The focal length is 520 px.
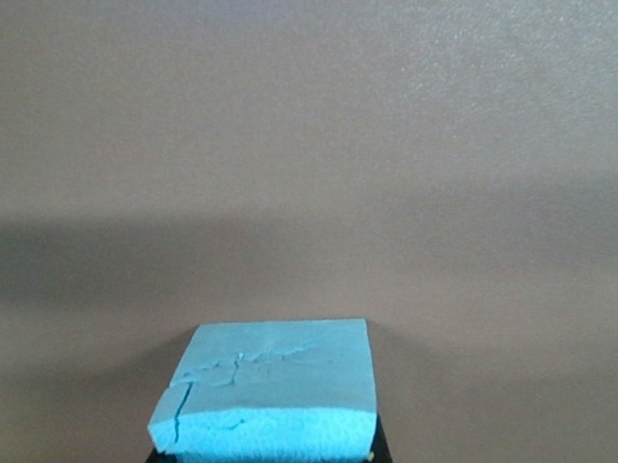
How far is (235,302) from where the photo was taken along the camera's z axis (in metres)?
0.182

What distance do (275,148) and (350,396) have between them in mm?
84

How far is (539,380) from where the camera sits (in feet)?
0.607

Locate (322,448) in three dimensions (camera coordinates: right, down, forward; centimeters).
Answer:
(0.3, 5.2, 12.1)

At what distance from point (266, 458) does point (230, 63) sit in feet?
0.387

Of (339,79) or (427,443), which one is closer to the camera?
(339,79)

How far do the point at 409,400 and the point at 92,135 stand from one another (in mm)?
145

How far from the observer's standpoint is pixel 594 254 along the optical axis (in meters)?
0.176

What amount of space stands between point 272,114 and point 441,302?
0.086 m

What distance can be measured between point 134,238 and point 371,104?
9.2 cm

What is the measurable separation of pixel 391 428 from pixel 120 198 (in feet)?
0.420

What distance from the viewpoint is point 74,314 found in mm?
184

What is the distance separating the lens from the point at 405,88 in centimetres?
16.7

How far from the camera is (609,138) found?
168 millimetres

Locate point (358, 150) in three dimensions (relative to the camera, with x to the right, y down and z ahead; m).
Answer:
(0.016, -0.027, 0.171)

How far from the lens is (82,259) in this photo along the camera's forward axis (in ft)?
0.590

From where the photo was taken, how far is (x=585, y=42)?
16.3cm

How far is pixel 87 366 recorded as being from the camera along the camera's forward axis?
0.615ft

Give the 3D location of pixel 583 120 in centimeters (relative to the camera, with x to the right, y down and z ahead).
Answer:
(8.9, -3.6, 16.7)

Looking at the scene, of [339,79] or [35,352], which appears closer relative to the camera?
[339,79]
